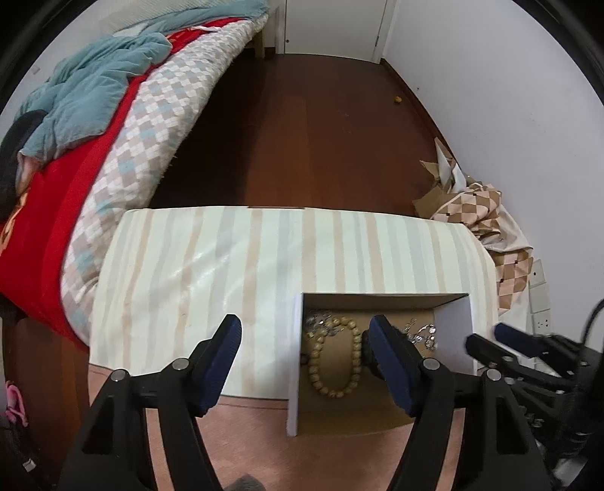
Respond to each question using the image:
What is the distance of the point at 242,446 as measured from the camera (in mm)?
180

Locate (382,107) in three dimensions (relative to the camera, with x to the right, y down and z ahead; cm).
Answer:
(48.1, -90.9, 113.8)

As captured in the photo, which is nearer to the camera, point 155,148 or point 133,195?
point 133,195

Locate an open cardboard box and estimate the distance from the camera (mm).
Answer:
(453, 321), 207 mm

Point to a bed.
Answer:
[113, 132]

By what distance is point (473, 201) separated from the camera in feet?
1.756

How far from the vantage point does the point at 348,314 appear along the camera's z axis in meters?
0.240

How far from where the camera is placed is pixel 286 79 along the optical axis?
1.189 metres

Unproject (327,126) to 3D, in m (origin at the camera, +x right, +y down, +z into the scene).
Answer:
(0.117, -0.635, 1.004)

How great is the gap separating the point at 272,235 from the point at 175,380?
0.221m

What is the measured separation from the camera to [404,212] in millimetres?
853

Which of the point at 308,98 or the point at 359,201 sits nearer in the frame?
the point at 359,201

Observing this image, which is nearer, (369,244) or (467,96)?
(369,244)

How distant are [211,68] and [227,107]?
0.607m

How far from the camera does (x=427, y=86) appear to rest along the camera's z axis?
984 millimetres

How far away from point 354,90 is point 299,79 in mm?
369

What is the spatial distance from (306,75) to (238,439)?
5.832 ft

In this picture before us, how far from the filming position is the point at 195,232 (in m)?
0.268

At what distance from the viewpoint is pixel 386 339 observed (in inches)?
3.70

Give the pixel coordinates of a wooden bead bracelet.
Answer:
(334,363)
